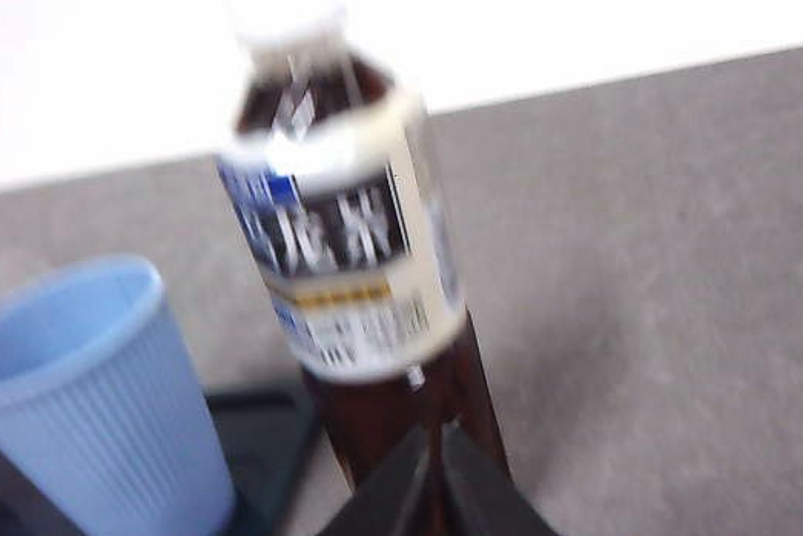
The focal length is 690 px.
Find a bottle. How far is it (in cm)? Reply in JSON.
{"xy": [324, 166], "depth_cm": 17.5}
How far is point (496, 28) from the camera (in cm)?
65.1
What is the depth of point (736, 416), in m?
0.29
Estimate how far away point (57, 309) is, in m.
0.29
